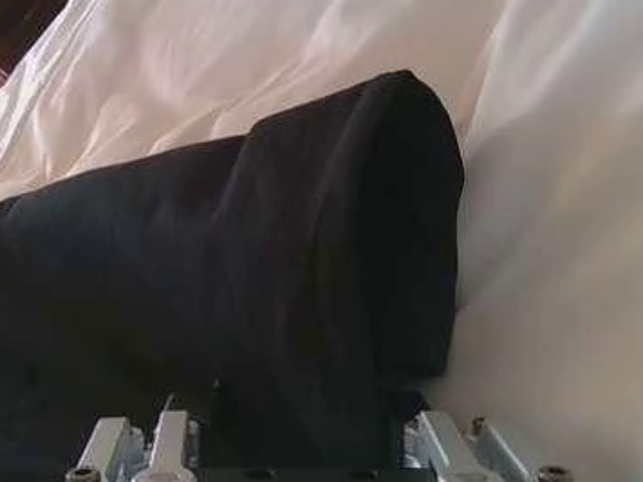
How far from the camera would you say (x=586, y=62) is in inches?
7.70

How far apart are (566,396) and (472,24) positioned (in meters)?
0.15

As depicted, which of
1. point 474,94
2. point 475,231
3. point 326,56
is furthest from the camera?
point 326,56

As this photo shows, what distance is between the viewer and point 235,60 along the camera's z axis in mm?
374

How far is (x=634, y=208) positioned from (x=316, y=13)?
0.22 metres

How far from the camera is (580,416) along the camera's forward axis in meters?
0.15

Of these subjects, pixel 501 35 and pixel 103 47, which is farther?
pixel 103 47

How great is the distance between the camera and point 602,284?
160 mm

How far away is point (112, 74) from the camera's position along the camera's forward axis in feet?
1.59

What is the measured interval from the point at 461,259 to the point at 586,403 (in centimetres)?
5.7

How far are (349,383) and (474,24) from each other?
14.6 centimetres

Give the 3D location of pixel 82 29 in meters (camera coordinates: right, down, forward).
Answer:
(-0.201, -0.178, 0.578)

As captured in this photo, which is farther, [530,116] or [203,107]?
[203,107]

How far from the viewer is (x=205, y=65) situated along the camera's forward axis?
1.301ft

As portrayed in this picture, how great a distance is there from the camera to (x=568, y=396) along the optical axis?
155 millimetres

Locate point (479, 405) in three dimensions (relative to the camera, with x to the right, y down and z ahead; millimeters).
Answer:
(37, 39, 171)

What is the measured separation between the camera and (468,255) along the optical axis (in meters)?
0.20

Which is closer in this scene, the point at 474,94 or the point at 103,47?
the point at 474,94

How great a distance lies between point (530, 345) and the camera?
167mm

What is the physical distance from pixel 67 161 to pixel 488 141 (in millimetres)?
320

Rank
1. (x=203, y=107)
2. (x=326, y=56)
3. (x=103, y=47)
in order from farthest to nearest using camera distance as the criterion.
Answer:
1. (x=103, y=47)
2. (x=203, y=107)
3. (x=326, y=56)

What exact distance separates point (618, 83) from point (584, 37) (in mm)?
26

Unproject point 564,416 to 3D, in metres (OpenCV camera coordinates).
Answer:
(0.051, 0.037, 0.153)
